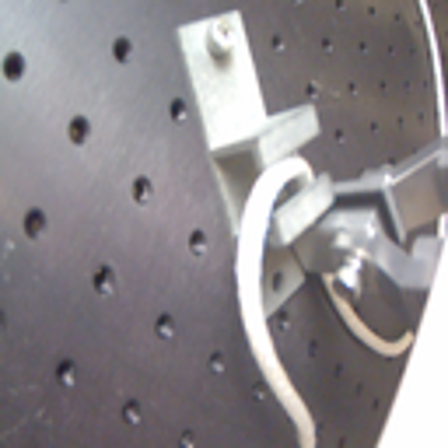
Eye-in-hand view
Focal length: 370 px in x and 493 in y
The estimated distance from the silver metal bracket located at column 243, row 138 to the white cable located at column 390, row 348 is 14.1 cm.
